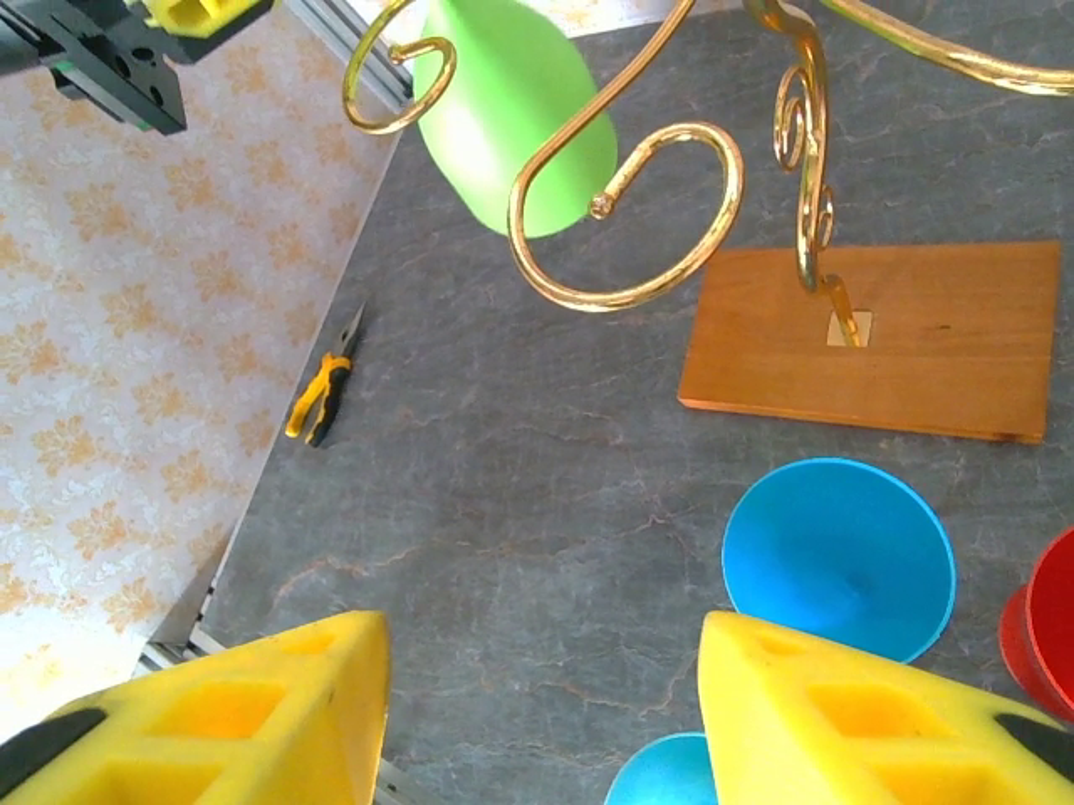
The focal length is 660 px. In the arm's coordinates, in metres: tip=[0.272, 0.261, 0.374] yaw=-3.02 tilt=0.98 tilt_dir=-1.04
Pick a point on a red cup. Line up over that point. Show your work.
Red cup: at (1037, 612)
Spot straight below the gripper: (863, 674)
Error right in the picture ≈ 0.077 m
Error up in the picture ≈ 0.017 m
Picture right, in the arm's axes = (cos(yaw), sin(yaw)) = (cos(-3.02), sin(-3.02)) = (-0.993, -0.121)
Picture up, in the arm's axes = (-sin(yaw), cos(yaw)) = (0.121, -0.993)
Move = error right × picture right + error up × picture up = 0.077 × (-0.993, -0.121) + 0.017 × (0.121, -0.993) = (-0.074, -0.026) m
Goal = tip + move = (0.272, 0.261) + (-0.074, -0.026) = (0.198, 0.235) m
Length of the move = √((-0.074)² + (-0.026)²) = 0.078 m
Lined up before the move (within 0.02 m)? 0.078 ≥ 0.02, so no
